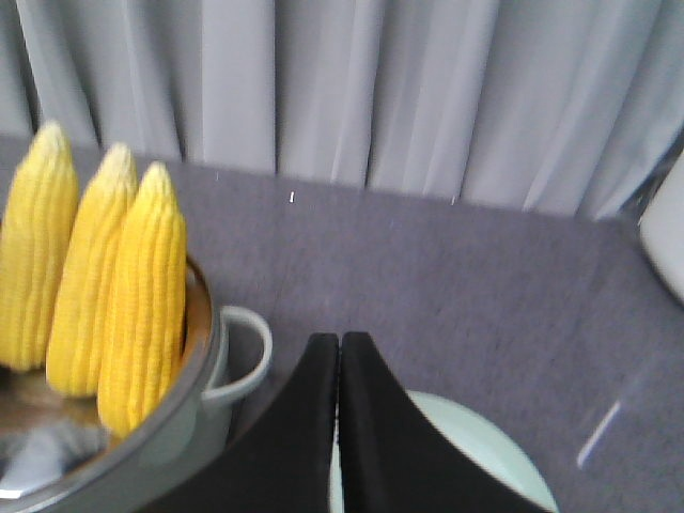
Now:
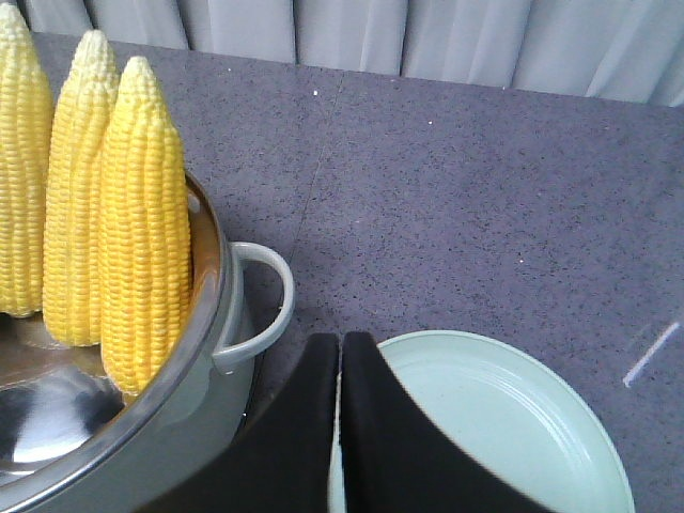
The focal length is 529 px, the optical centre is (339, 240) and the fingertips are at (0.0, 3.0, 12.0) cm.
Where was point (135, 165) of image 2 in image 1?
[147, 244]
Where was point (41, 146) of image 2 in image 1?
[64, 229]
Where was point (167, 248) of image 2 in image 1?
[167, 311]
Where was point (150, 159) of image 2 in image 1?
[160, 241]
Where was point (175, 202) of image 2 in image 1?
[177, 274]
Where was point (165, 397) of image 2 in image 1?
[157, 428]
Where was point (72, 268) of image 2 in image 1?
[79, 327]
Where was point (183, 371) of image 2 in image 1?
[175, 407]
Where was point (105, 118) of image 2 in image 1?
[123, 208]
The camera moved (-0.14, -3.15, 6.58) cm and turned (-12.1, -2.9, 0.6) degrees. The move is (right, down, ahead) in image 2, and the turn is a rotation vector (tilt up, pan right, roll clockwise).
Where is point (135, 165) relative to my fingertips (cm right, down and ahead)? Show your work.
Same point in image 1: (147, 244)
Lens distortion: small
With the camera's turn undone = (147, 244) rotated by (12.1, 2.9, -0.6) degrees = (173, 134)
Shift in x = 173 - 135 = 38 px
Pixels from centre = 173 - 339 = -166 px
Depth = (focal length × move right - pixels from centre × move ahead) / shift = (529 × (-0.14) - (-166) × 6.58) / 38 = (-74.06 - (-1092.28)) / 38 = 1018.22 / 38 = 26.8 cm
Right of the camera = (x - centre x) × depth / focal length = (135 - 339) × 26.8 / 529 = -10.3 cm
Down from the camera = (y - centre y) × depth / focal length = (165 - 240) × 26.8 / 529 = -3.8 cm
Offset = (right, down, depth) - fingertips = (-10.3, -3.8, 26.8) - (0.0, 3.0, 12.0) = (-10.3, -6.8, 14.8) cm
Between the fingers? no
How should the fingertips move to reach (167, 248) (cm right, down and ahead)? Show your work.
Same point in image 1: (167, 311)
Lens distortion: small
With the camera's turn undone = (167, 311) rotated by (12.1, 2.9, -0.6) degrees = (197, 200)
Shift in y = 200 - 248 = -48 px
Pixels from centre = 200 - 240 = -40 px
Depth = (focal length × move down - pixels from centre × move ahead) / shift = (529 × (-3.15) - (-40) × 6.58) / (-48) = (-1666.35 - (-263.2)) / (-48) = -1403.15 / (-48) = 29.2 cm
Right of the camera = (x - centre x) × depth / focal length = (167 - 339) × 29.2 / 529 = -9.5 cm
Down from the camera = (y - centre y) × depth / focal length = (248 - 240) × 29.2 / 529 = 0.4 cm
Offset = (right, down, depth) - fingertips = (-9.5, 0.4, 29.2) - (0.0, 3.0, 12.0) = (-9.5, -2.6, 17.2) cm
Between the fingers? no
